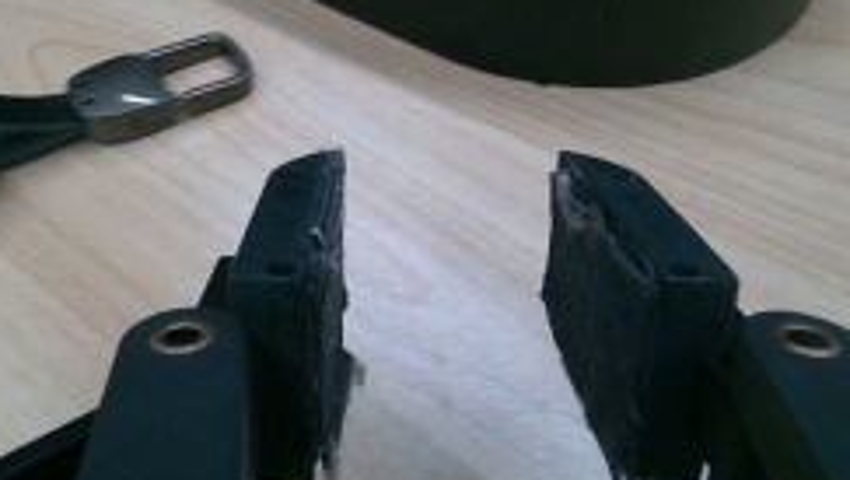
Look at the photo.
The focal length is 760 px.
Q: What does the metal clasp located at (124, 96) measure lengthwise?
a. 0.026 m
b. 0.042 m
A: b
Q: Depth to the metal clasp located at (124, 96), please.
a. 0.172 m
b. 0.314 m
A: a
